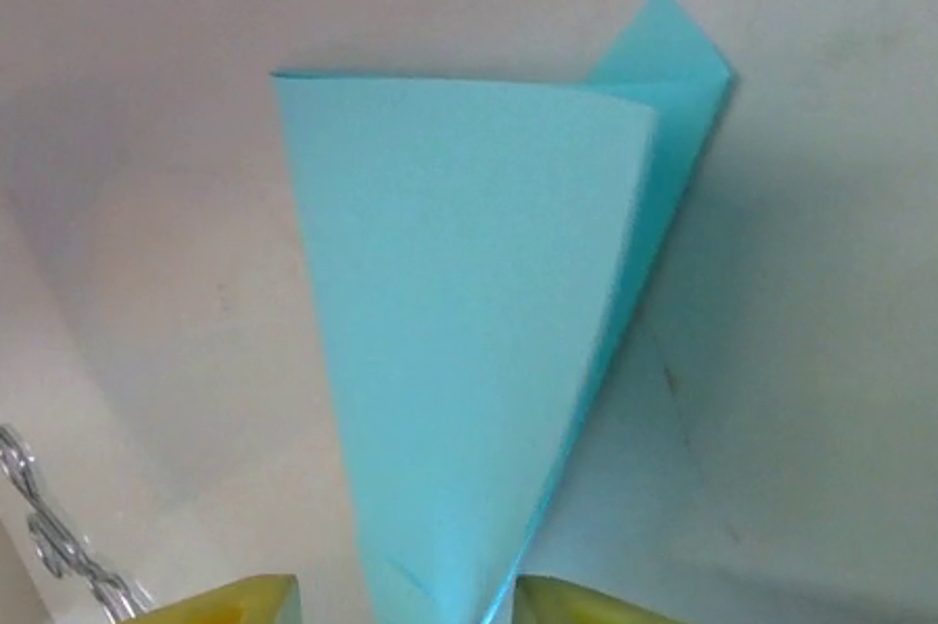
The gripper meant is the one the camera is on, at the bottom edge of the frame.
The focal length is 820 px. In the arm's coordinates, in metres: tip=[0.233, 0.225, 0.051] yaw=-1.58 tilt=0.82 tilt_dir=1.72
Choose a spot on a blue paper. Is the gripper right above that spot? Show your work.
Blue paper: pixel (485, 218)
Going straight down, the gripper lands at: (622, 443)
Offset right in the image ≈ -0.028 m
Offset up in the image ≈ 0.027 m
Image right, in the arm's axes = (cos(yaw), sin(yaw)) = (cos(-1.58), sin(-1.58)) = (-0.009, -1.000)
Image up, in the arm's axes = (-sin(yaw), cos(yaw)) = (1.000, -0.009)
Move = offset right × image right + offset up × image up = -0.028 × (-0.009, -1.000) + 0.027 × (1.000, -0.009) = (0.027, 0.028) m
Target = tip + move = (0.233, 0.225) + (0.027, 0.028) = (0.260, 0.253) m
Length of the move = √(0.027² + 0.028²) = 0.039 m
Lined up (within 0.02 m)? 0.039 ≥ 0.02, so no
